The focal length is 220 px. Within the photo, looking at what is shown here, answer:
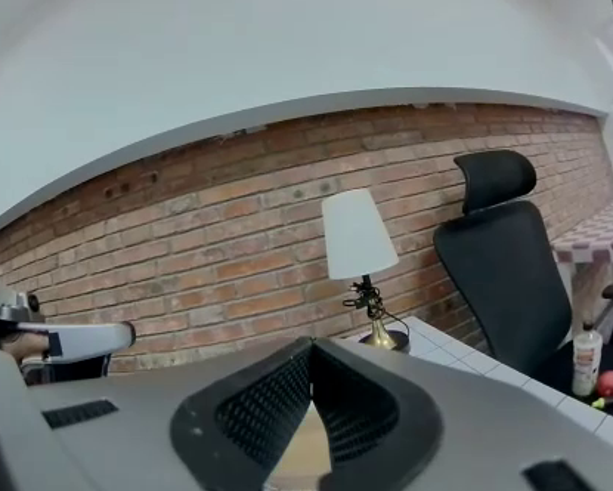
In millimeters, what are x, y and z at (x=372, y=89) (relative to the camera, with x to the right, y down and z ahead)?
(190, -447, 540)

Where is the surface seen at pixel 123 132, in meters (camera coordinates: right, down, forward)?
(-0.531, -0.317, 0.492)

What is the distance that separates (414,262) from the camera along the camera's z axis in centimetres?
67.4

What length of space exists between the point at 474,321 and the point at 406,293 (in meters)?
0.321

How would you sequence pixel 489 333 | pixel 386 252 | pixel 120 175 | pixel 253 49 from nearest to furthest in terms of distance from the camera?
pixel 386 252 → pixel 489 333 → pixel 253 49 → pixel 120 175

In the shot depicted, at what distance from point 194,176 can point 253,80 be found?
340mm

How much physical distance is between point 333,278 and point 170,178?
0.596 meters

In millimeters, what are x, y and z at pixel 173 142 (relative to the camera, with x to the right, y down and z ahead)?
(-397, -300, 567)

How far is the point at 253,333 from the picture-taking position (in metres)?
0.642

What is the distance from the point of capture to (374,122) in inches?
26.73

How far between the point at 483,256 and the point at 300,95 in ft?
2.272

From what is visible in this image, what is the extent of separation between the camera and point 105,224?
62.2 centimetres

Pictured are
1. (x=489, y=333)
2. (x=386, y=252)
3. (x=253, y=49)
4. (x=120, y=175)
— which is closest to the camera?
(x=386, y=252)

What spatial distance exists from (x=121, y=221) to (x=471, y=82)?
131.2 cm

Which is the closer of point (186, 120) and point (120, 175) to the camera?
point (186, 120)

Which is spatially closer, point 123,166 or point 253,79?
point 253,79

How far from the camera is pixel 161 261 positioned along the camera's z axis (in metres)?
0.631

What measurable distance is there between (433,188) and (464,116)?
0.387 meters

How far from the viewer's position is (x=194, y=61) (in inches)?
20.03

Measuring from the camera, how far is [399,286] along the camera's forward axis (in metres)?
0.669

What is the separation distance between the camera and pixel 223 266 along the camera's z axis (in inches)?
25.28

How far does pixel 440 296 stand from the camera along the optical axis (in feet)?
2.218
